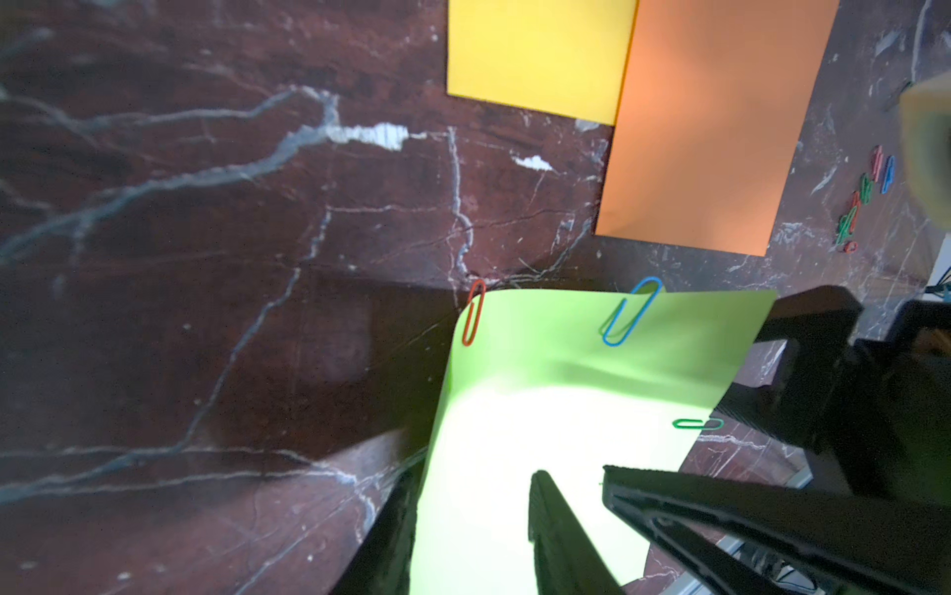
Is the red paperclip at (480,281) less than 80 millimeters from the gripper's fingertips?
Yes
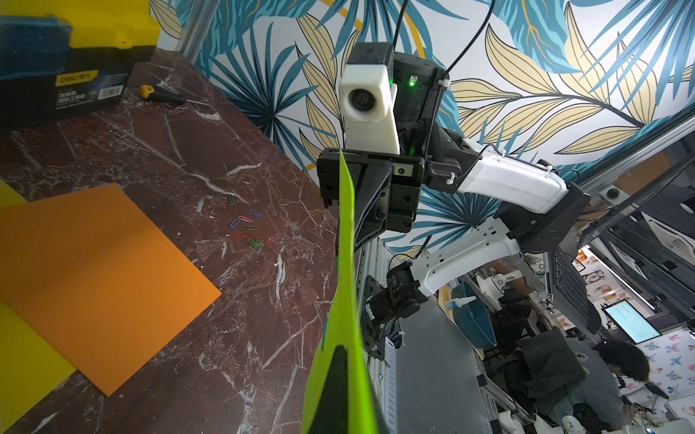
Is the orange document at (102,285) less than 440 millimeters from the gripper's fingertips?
Yes
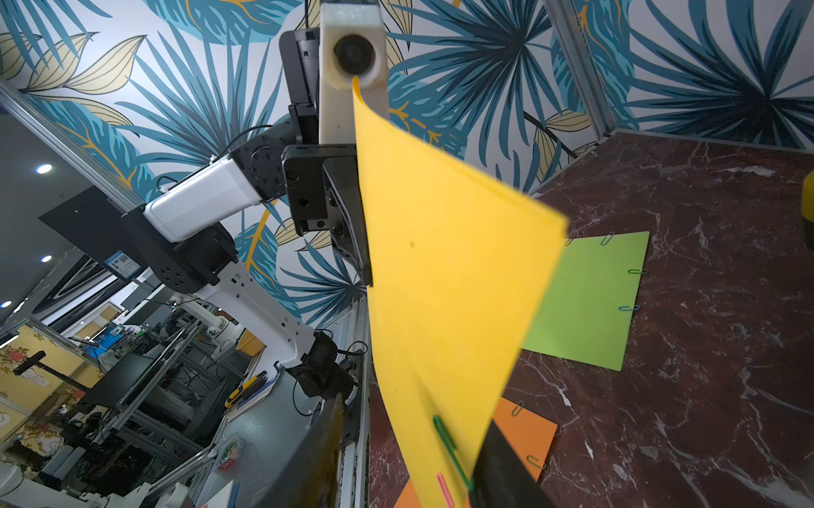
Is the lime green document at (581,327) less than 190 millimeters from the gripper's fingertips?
No
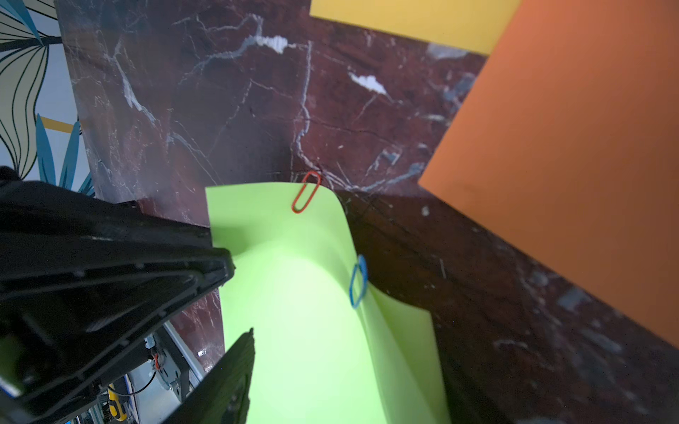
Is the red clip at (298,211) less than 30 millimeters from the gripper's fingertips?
No
